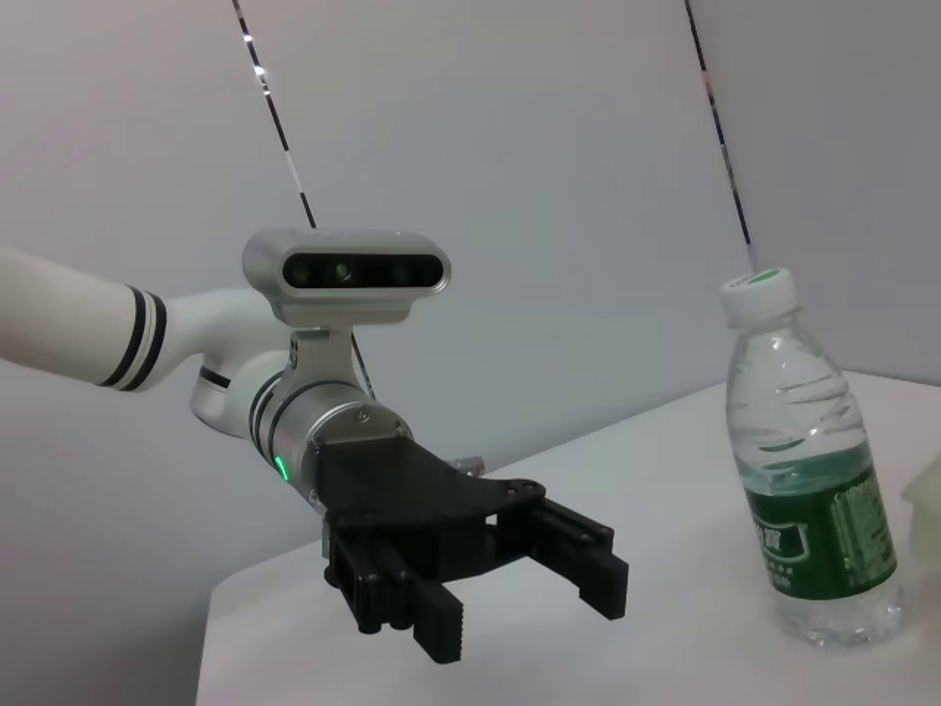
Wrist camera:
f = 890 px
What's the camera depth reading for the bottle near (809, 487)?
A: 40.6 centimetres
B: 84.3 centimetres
A
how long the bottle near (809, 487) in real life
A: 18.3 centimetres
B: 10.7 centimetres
A
